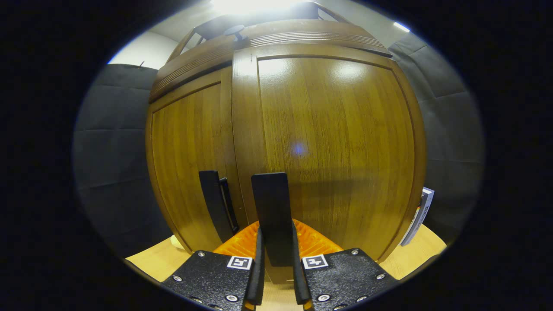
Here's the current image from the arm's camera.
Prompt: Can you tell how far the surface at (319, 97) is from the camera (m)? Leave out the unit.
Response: 0.154

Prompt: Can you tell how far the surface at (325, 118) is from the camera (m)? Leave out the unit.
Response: 0.157

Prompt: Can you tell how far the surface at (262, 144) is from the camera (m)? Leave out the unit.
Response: 0.168

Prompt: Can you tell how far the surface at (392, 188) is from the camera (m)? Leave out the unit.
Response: 0.149

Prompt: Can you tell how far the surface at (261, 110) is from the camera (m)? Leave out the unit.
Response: 0.165

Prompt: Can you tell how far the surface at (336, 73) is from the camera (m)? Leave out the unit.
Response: 0.147

